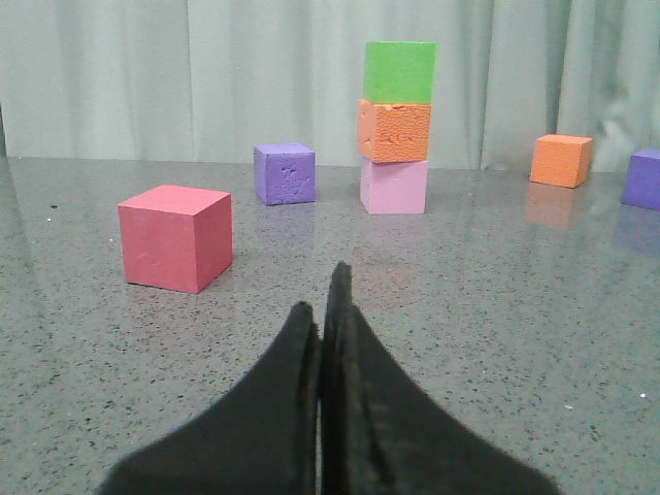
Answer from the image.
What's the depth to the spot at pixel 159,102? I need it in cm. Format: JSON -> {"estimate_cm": 76.8}
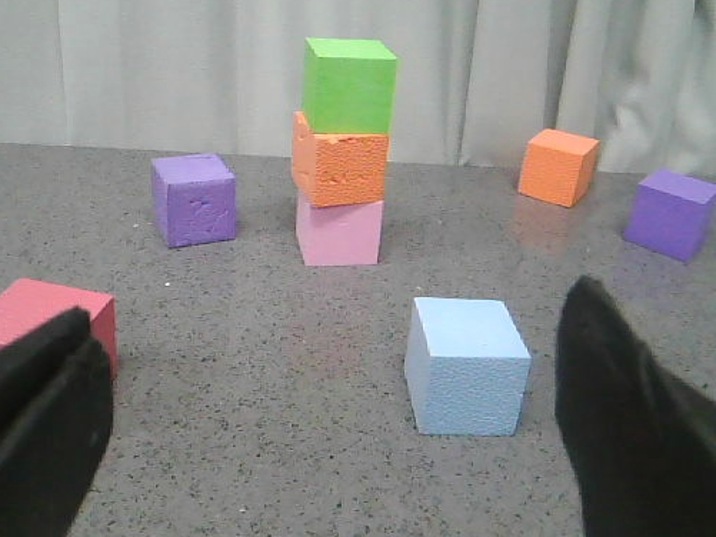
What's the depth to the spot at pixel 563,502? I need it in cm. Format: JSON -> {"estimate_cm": 40.1}
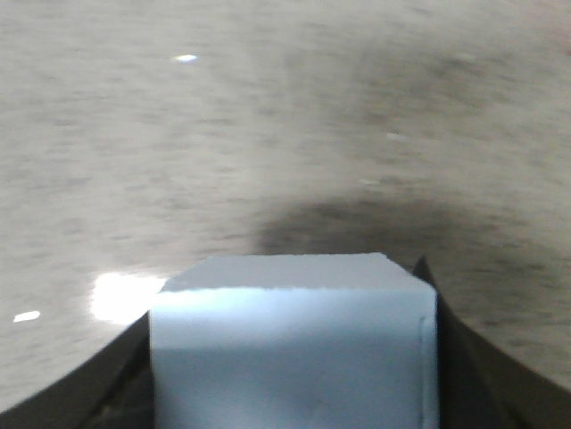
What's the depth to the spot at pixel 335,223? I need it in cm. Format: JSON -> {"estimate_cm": 17.7}
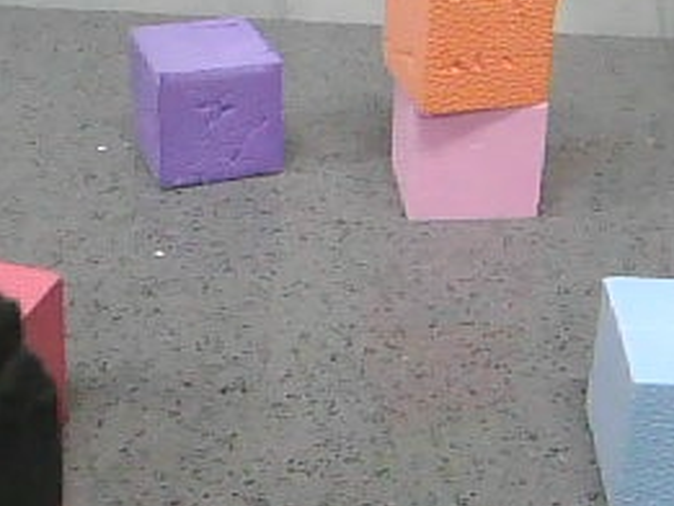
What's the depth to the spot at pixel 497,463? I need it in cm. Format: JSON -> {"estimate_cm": 45.4}
